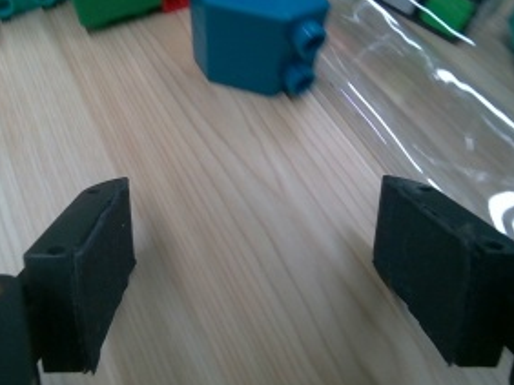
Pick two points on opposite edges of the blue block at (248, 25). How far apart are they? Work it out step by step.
Physical span: about 4.0 cm
Endpoints: (192, 25), (321, 25)
Span in the image = 321 - 192 = 129 px
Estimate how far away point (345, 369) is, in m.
0.092
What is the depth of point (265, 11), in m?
0.108
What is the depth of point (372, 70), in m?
0.139
